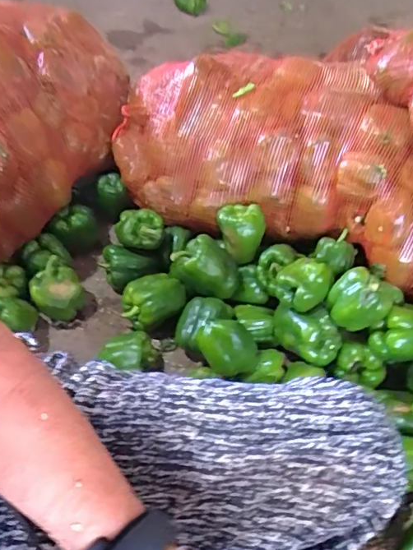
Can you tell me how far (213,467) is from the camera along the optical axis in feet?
1.18

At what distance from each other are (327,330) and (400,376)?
25.2 centimetres

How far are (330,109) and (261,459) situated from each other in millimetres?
697

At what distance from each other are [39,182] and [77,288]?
0.20 metres

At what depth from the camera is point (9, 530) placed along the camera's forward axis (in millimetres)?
342

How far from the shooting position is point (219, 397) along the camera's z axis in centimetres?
39.6

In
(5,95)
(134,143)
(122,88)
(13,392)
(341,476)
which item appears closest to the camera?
(13,392)

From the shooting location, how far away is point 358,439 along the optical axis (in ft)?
1.25

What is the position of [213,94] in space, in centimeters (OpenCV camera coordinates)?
(1.4, -33.7, 94.2)

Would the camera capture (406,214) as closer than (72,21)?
Yes

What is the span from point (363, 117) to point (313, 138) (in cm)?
9.4

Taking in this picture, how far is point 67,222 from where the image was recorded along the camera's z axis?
0.95m

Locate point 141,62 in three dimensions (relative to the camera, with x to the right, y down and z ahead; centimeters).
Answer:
(-19.7, -64.4, 154.7)

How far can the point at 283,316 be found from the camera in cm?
80.6

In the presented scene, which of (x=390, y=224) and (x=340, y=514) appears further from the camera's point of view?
(x=390, y=224)

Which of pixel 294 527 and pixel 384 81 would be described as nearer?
pixel 294 527

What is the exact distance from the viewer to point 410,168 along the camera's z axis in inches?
32.86

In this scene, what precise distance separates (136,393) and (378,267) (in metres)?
0.60

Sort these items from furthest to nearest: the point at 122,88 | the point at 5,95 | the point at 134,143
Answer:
the point at 122,88 > the point at 134,143 > the point at 5,95

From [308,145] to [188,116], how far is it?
0.23 metres

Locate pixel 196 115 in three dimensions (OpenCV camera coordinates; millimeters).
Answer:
(-18, -291, 923)

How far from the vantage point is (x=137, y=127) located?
0.98 m

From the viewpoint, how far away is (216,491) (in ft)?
1.22
